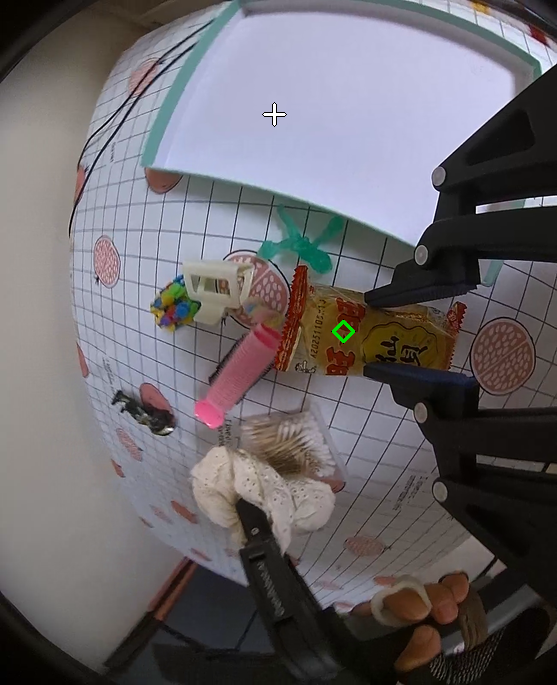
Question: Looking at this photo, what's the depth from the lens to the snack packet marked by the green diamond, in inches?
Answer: The snack packet marked by the green diamond has a depth from the camera of 4.4 in.

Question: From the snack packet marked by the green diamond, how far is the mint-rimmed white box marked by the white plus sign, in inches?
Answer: Taking depth into account, the snack packet marked by the green diamond and the mint-rimmed white box marked by the white plus sign are 7.1 in apart.

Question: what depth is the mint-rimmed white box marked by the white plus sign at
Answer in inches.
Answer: The camera sees the mint-rimmed white box marked by the white plus sign at a depth of 5.9 in.

